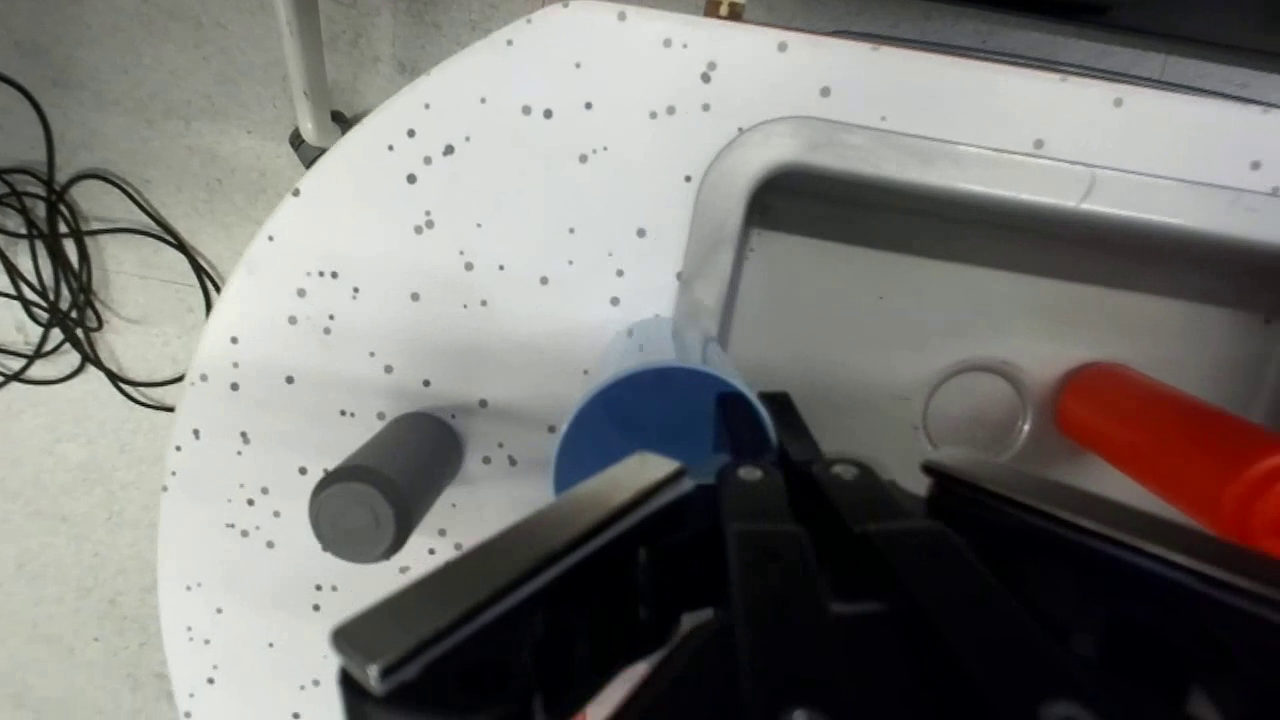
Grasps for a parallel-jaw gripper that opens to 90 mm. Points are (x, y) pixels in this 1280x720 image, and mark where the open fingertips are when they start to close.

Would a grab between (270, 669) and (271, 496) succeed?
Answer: No

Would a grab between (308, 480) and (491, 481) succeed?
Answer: Yes

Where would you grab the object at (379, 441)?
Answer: [[343, 417], [457, 538]]

